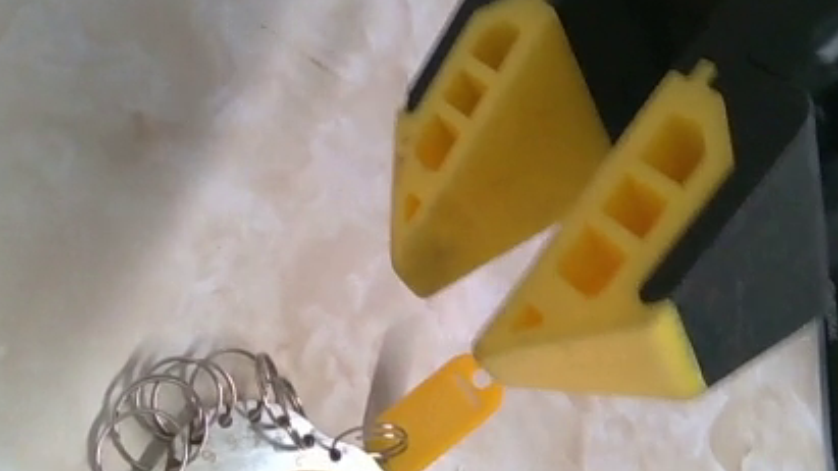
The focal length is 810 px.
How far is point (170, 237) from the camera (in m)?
0.244
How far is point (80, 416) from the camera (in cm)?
20.8
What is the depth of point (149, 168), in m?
0.249
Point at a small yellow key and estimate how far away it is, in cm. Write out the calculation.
Location: (449, 404)
Edges: (414, 390), (455, 444)
Apparent size = sqrt((455 - 414)**2 + (444 - 390)**2) = 68 px
True size ~ 2.1 cm
Depth = focal length * true size / apparent size = 810 * 2.1 / 68 = 25.0 cm
